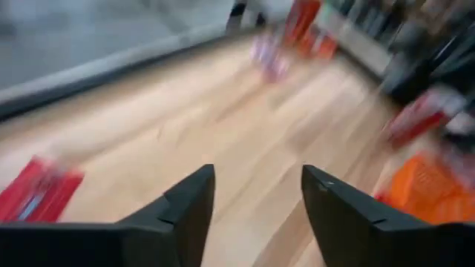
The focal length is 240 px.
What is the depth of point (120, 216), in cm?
26.8
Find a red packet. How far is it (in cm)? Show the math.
Location: (41, 188)
Edge pixels: (13, 179), (63, 210)
Apparent span = √((63 - 13)² + (210 - 179)²) = 59 px
Physical span ≈ 6.0 cm
Distance = focal length × physical span / apparent span = 240 × 6.0 / 59 = 24.4 cm
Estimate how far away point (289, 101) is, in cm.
46.7
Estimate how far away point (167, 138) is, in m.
0.340
